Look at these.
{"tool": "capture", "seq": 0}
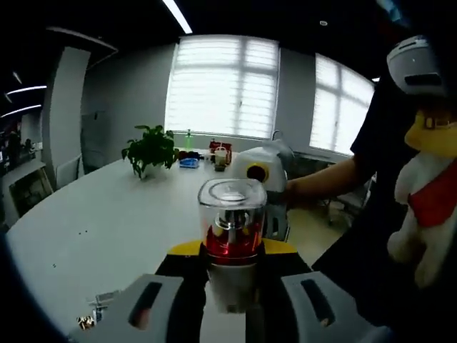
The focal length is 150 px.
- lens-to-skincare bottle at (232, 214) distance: 0.3 feet.
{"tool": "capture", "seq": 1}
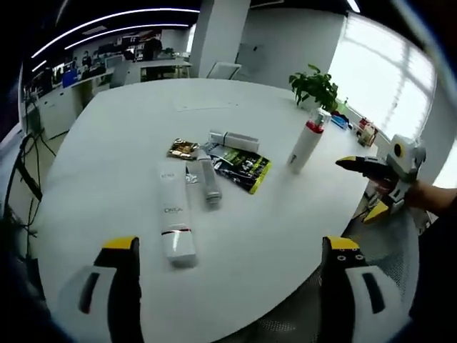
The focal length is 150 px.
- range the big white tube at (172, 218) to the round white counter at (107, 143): 1.0 feet.
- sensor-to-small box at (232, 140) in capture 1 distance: 1.1 feet.
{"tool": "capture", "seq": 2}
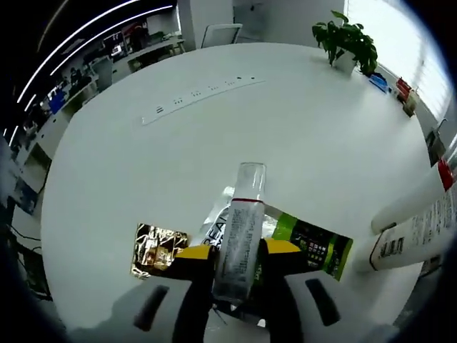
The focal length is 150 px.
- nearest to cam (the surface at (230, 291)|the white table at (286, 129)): The surface at (230, 291).
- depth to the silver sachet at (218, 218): 0.5 feet.
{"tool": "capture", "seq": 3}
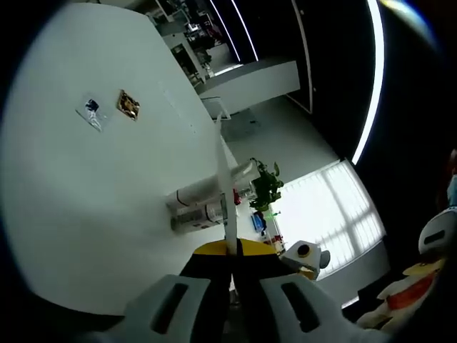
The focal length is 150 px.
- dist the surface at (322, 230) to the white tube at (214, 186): 8.0 feet.
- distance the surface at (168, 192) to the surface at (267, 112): 12.4 feet.
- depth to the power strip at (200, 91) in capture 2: 1.0 feet.
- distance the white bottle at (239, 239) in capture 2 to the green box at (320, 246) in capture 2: 0.3 feet.
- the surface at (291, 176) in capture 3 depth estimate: 8.6 feet.
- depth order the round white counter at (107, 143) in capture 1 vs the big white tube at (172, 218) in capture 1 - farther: The round white counter.
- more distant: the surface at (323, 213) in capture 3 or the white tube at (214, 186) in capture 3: The surface at (323, 213) in capture 3.
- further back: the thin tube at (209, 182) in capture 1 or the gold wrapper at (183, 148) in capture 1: The gold wrapper.
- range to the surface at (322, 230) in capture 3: 6.4 feet.
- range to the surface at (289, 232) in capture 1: 0.8 feet.
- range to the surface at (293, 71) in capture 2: 1.2 feet.
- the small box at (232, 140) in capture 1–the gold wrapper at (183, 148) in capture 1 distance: 0.4 feet.
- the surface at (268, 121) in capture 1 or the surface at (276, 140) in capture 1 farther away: The surface at (268, 121) in capture 1.
